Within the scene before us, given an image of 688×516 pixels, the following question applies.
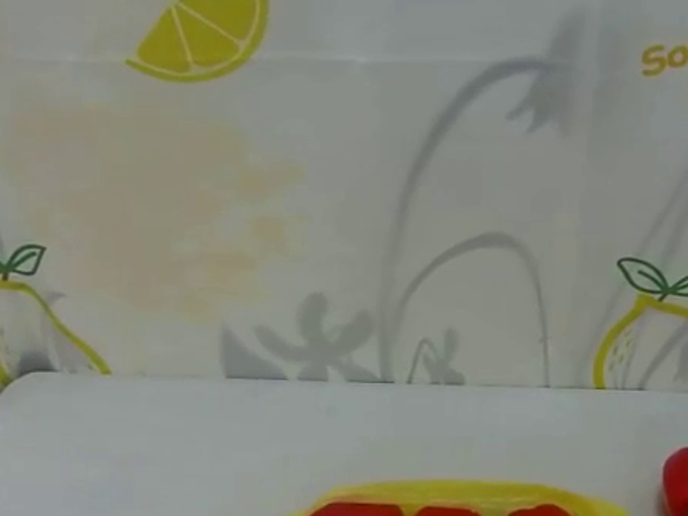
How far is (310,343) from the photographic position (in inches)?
27.22

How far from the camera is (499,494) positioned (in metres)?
0.51

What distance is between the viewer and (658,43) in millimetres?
483

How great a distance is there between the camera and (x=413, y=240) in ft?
2.01

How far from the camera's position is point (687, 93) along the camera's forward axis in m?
0.50

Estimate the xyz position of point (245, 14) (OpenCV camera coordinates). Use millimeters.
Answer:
(-60, -179, 528)

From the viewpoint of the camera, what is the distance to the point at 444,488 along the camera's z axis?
526 millimetres

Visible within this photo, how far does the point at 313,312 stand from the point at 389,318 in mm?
67

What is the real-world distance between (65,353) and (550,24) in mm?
544

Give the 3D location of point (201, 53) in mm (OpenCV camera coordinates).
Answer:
(-91, -154, 547)

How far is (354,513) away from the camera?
20.55 inches

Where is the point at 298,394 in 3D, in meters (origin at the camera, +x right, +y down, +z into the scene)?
(-0.039, 0.140, 0.688)

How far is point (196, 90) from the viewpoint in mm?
564

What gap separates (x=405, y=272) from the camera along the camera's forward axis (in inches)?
24.85
